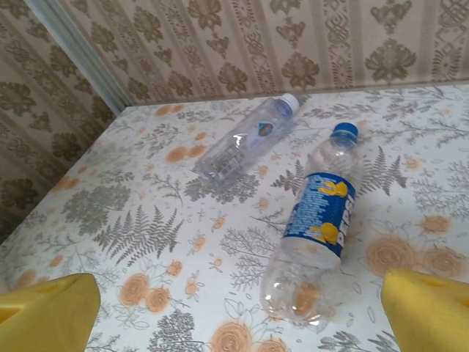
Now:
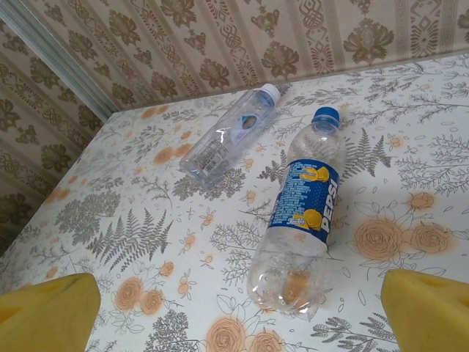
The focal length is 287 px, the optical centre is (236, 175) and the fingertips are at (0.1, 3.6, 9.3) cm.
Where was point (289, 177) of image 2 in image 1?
[308, 189]
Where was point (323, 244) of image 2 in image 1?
[337, 258]
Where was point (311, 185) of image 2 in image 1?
[329, 199]
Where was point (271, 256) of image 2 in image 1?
[285, 265]
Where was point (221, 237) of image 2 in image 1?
[232, 241]
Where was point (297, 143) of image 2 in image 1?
[315, 156]
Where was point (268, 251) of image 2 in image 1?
[283, 260]
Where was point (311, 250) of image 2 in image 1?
[325, 263]
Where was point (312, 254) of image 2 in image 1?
[327, 267]
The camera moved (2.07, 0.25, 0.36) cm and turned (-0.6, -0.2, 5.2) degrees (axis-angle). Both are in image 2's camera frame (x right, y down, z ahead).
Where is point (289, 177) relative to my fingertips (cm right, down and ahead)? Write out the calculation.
In image 1: (308, 189)
Lens distortion: small
Without the rotation = (308, 189) rotated by (0.6, 0.2, -5.2) degrees = (310, 179)
Parallax in x = 310 − 289 = 21 px
Pixels from centre = 310 − 236 = 74 px
Depth = (focal length × move right − pixels from centre × move ahead) ÷ parallax = (287 × 2.07 − 74 × 0.36) ÷ 21 = (594.09 − 26.64) ÷ 21 = 567.45 ÷ 21 = 27.0 cm
Right of the camera = (x − centre x) × depth ÷ focal length = (289 − 236) × 27.0 ÷ 287 = 5.0 cm
Down from the camera = (y − centre y) × depth ÷ focal length = (177 − 175) × 27.0 ÷ 287 = 0.2 cm
Offset = (right, down, depth) − fingertips = (5.0, 0.2, 27.0) − (0.1, 3.6, 9.3) = (4.9, -3.4, 17.7) cm
Between the fingers? no
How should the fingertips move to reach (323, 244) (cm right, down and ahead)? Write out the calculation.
In image 1: (337, 258)
Lens distortion: small
Without the rotation = (337, 258) rotated by (0.6, 0.2, -5.2) degrees = (345, 245)
Parallax in x = 345 − 323 = 22 px
Pixels from centre = 345 − 236 = 109 px
Depth = (focal length × move right − pixels from centre × move ahead) ÷ parallax = (287 × 2.07 − 109 × 0.36) ÷ 22 = (594.09 − 39.24) ÷ 22 = 554.85 ÷ 22 = 25.2 cm
Right of the camera = (x − centre x) × depth ÷ focal length = (323 − 236) × 25.2 ÷ 287 = 7.6 cm
Down from the camera = (y − centre y) × depth ÷ focal length = (244 − 175) × 25.2 ÷ 287 = 6.1 cm
Offset = (right, down, depth) − fingertips = (7.6, 6.1, 25.2) − (0.1, 3.6, 9.3) = (7.5, 2.5, 15.9) cm
Between the fingers? no
